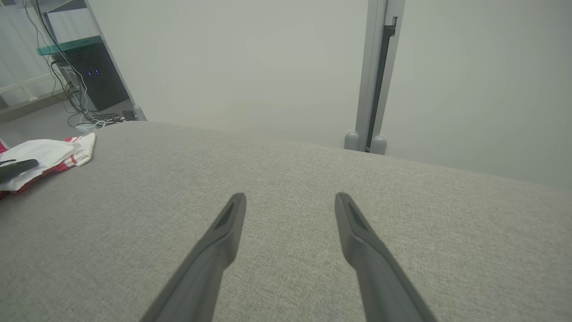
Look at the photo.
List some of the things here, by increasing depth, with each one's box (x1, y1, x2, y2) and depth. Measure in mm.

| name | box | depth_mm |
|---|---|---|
| red and white cloth | [0, 133, 96, 199] | 308 |
| white partition panel | [376, 0, 572, 188] | 422 |
| white partition panel | [89, 0, 368, 148] | 590 |
| black computer tower | [64, 42, 129, 111] | 1834 |

